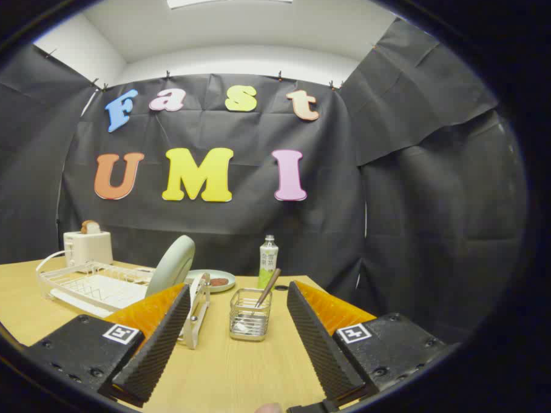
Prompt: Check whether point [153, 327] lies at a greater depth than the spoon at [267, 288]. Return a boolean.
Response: false

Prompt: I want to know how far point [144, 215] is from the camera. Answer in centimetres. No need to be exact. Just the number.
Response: 80

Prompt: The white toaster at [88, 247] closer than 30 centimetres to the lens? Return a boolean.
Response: false

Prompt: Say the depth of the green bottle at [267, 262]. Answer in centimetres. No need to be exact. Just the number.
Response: 61

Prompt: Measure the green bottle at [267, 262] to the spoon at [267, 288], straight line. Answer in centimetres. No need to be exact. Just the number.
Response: 25

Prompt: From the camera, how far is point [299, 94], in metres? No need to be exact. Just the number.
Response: 1.11

